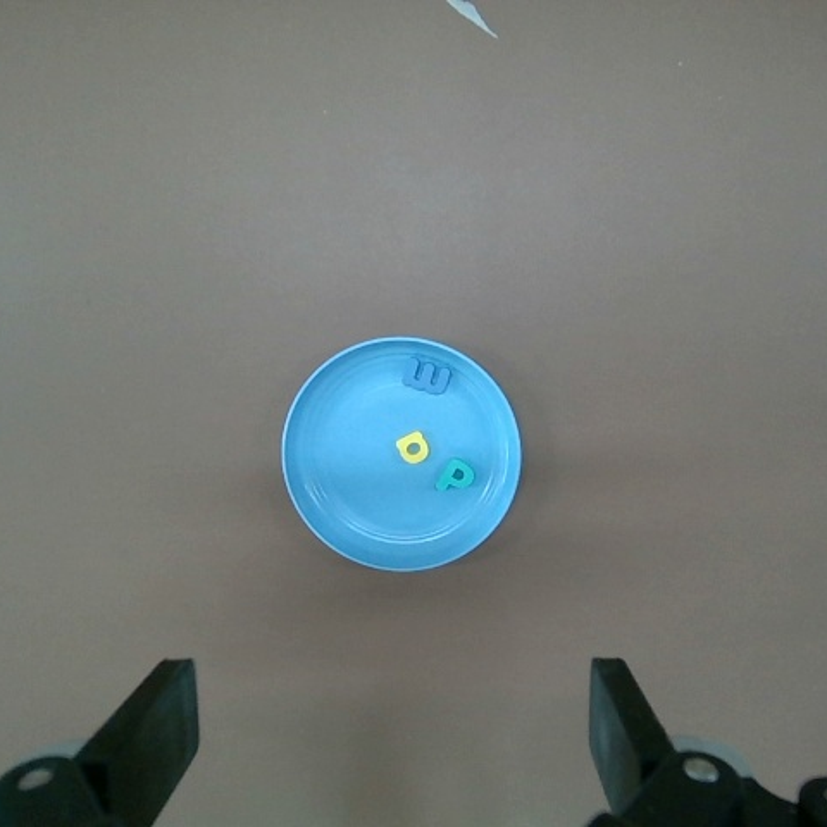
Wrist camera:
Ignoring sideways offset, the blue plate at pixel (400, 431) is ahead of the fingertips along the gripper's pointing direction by 40.9 centimeters.
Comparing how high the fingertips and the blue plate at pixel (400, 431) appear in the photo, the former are lower.
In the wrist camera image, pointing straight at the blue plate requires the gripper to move up.
